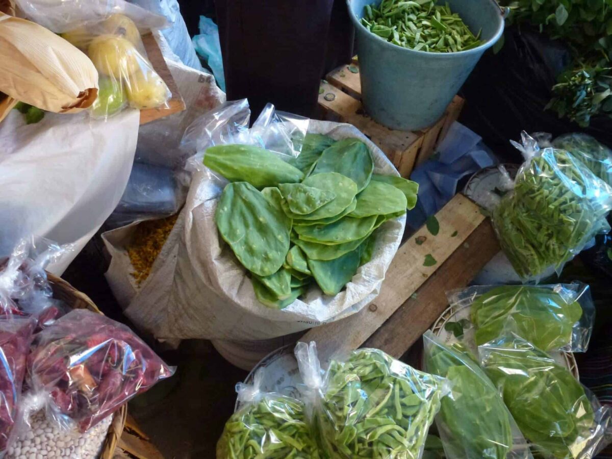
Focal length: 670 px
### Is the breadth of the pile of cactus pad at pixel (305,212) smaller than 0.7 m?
Yes.

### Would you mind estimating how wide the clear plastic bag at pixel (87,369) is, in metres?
Roughly 0.20 m.

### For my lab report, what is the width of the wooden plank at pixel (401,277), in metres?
Roughly 0.08 m.

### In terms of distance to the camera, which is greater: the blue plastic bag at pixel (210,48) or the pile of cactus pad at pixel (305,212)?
The blue plastic bag.

